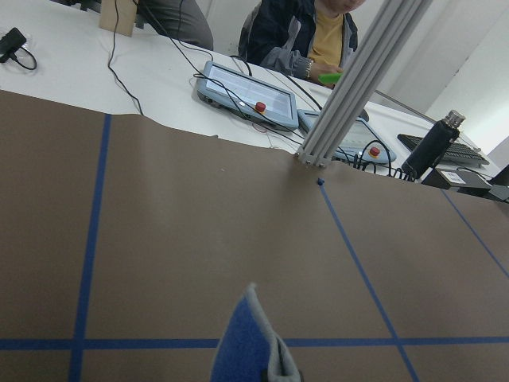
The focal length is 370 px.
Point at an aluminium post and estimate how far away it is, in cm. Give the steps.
Position in the image: (359, 87)
Endpoints: (344, 67), (376, 87)
Apparent size = sqrt((376 - 344)^2 + (87 - 67)^2) = 38 px
Actual size: about 6.9 cm
Distance from the camera = focal length * actual size / apparent size = 370 * 6.9 / 38 = 67.2 cm
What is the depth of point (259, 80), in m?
1.173
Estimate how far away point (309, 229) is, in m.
0.615
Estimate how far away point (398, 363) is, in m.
0.483
